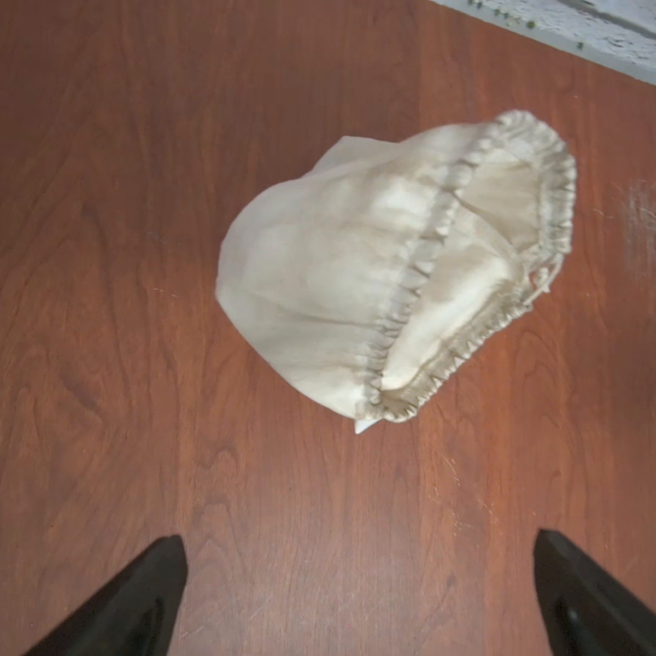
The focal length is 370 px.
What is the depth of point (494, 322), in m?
0.197
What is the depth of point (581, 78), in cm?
40.9
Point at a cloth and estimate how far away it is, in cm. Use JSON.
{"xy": [386, 258], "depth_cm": 13.2}
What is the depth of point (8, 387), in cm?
22.7
